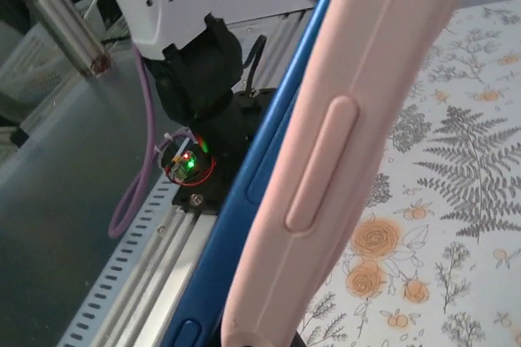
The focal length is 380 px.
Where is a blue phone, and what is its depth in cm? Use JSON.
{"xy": [196, 319], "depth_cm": 6.9}
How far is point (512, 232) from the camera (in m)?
0.282
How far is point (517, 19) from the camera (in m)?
0.418
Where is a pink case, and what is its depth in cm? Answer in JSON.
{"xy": [379, 33], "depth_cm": 3.9}
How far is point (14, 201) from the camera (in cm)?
58.0
